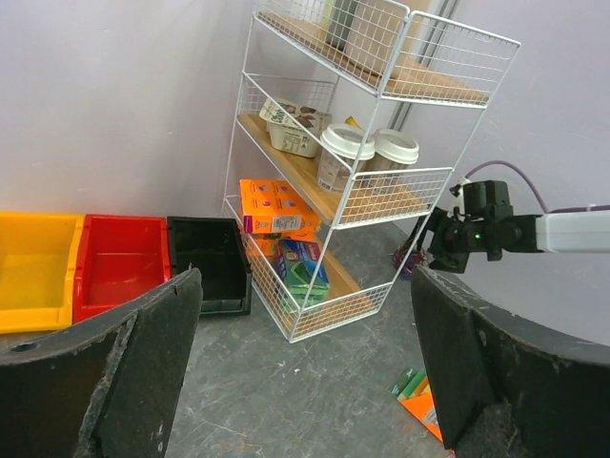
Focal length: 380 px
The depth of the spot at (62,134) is 530 mm.
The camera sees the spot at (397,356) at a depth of 637 mm.
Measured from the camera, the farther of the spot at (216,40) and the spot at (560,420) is the spot at (216,40).
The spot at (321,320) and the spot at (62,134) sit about 483 mm from each other.
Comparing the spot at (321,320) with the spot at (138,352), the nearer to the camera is the spot at (138,352).
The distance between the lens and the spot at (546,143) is 726 mm.
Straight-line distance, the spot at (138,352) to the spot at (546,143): 835 mm.
